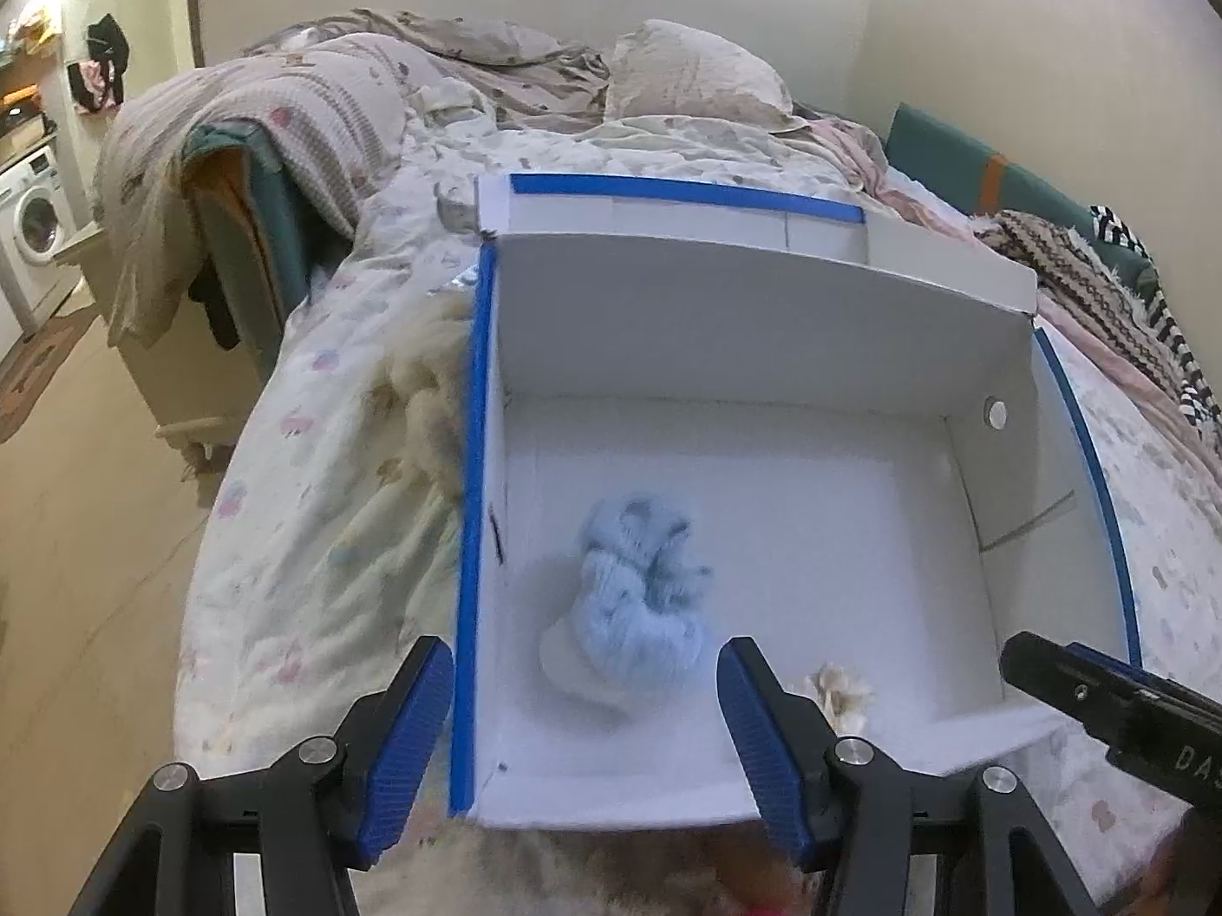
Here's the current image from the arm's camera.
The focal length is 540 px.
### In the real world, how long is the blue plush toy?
around 0.095 m

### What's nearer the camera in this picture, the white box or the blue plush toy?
the blue plush toy

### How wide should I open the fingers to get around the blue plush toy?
around 0.060 m

